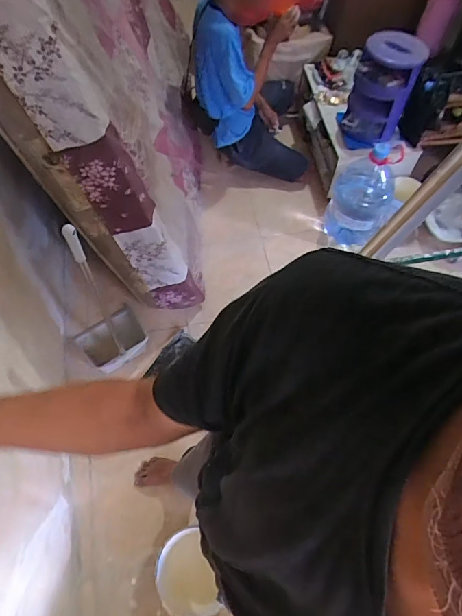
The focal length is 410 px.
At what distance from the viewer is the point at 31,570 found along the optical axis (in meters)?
0.931

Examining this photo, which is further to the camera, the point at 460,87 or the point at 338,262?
the point at 460,87

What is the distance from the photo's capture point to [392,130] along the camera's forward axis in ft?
5.310

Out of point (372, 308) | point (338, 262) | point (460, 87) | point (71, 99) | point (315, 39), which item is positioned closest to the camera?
point (372, 308)

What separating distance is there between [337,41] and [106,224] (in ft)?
4.946

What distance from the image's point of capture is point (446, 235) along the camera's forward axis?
5.306 feet

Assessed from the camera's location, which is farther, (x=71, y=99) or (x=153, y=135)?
(x=153, y=135)

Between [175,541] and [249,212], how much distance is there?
4.164ft

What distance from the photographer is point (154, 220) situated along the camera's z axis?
46.94 inches

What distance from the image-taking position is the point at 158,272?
4.485 feet

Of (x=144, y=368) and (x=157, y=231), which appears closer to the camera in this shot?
(x=157, y=231)

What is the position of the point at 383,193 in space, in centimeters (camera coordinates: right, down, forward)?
(56.5, -42.2, 152.5)

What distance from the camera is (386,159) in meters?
1.450

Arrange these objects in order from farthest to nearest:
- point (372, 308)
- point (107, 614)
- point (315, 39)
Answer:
1. point (315, 39)
2. point (107, 614)
3. point (372, 308)

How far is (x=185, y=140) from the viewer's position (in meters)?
1.688

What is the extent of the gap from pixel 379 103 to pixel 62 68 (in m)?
1.168

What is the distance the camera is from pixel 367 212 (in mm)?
1555

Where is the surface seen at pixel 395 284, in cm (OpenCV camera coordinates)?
(9.3, -1.3, 23.3)

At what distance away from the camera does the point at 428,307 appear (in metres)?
0.218

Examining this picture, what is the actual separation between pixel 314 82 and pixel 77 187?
1.234 m

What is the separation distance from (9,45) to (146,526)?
4.183 ft

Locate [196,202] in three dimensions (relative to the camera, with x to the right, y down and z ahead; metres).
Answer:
(-0.142, -0.433, 1.694)

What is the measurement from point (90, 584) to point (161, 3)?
225.4 cm
